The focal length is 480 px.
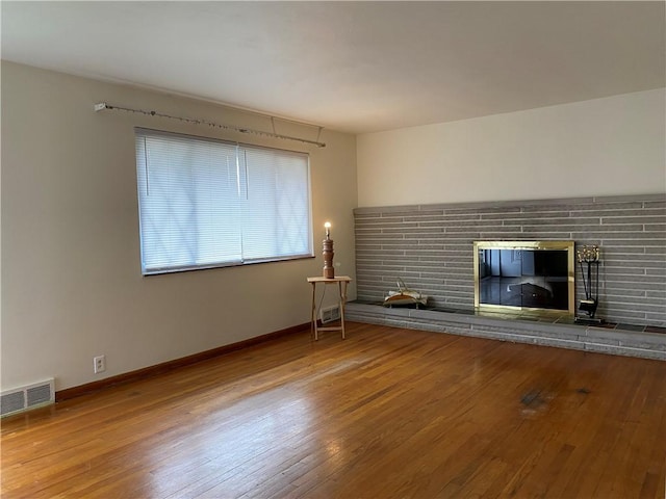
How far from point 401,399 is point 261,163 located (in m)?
2.80

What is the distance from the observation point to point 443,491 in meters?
2.10

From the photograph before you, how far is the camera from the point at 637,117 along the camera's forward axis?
432 centimetres

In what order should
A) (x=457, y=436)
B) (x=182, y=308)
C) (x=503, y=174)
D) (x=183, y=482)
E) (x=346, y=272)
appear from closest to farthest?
(x=183, y=482), (x=457, y=436), (x=182, y=308), (x=503, y=174), (x=346, y=272)

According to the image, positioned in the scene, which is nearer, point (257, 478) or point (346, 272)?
point (257, 478)

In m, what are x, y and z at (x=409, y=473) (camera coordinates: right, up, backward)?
(0.36, -1.07, -2.26)

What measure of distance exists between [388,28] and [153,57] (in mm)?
1530

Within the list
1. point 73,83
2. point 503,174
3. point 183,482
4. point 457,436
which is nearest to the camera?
point 183,482

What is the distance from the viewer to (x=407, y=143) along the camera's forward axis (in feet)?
18.7

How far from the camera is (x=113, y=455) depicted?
254 cm

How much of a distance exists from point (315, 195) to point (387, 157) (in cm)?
108

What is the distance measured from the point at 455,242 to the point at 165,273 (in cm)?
313

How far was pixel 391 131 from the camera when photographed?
582cm

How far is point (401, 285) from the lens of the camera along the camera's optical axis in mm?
5844

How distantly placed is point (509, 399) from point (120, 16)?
324cm

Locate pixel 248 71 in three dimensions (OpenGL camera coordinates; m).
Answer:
(-0.61, 1.28, -3.40)

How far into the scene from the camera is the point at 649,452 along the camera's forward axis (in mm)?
2387

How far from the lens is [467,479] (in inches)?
86.2

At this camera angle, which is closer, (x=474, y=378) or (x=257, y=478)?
(x=257, y=478)

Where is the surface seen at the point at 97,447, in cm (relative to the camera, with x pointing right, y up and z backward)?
(-131, -110, -264)

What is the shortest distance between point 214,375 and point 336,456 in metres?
1.71

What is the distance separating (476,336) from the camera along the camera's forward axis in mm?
4879

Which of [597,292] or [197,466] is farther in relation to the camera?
[597,292]
